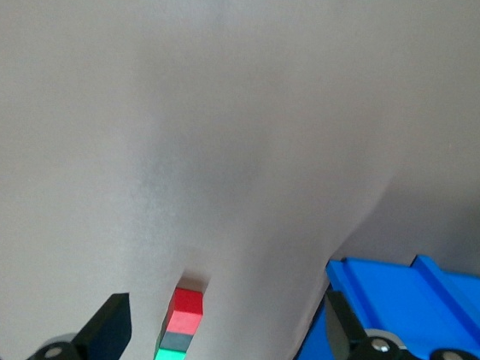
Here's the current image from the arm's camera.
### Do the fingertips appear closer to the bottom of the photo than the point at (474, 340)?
no

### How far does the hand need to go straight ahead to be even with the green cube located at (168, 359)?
22.5 centimetres

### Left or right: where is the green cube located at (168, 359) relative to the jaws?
left

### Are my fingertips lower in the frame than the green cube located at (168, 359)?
no

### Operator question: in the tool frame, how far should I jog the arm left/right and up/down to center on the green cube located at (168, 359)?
left: 8.8 centimetres, down: 19.5 centimetres

